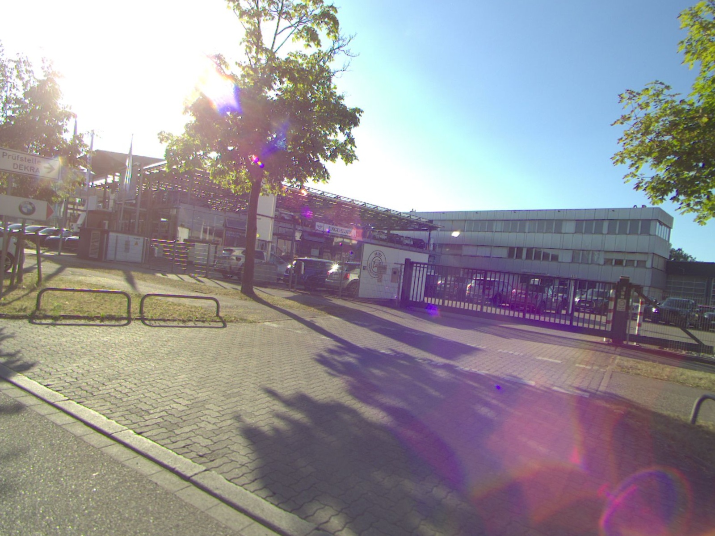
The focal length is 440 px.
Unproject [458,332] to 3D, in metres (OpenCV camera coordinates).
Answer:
(2.64, 1.61, 11.34)

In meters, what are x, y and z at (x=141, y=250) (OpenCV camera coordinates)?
(-13.07, -0.99, 27.30)

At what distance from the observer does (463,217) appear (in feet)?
221

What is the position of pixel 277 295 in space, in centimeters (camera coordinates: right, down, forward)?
(-294, 99, 1628)

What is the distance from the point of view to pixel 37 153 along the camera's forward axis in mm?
11059

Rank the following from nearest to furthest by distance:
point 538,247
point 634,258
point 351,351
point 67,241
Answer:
point 351,351
point 67,241
point 634,258
point 538,247

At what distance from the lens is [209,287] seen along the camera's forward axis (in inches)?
676

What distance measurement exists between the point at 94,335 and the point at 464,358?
247 inches

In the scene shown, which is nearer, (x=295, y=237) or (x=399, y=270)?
(x=399, y=270)

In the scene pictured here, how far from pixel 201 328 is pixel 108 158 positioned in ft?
123

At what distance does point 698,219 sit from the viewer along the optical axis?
9.50 meters

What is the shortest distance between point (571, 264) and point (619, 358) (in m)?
50.1

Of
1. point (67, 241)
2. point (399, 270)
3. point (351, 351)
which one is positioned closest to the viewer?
point (351, 351)

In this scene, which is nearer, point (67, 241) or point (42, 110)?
point (42, 110)

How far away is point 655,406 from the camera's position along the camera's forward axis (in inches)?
230

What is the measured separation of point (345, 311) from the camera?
42.9 feet

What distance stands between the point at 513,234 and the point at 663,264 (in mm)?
18076

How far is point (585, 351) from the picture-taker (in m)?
10.1

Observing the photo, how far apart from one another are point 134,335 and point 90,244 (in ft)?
73.8

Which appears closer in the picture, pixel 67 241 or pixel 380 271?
pixel 380 271

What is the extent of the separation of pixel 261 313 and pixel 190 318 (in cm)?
212

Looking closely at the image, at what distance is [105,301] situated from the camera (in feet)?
34.3

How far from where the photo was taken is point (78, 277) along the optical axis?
15.8 metres
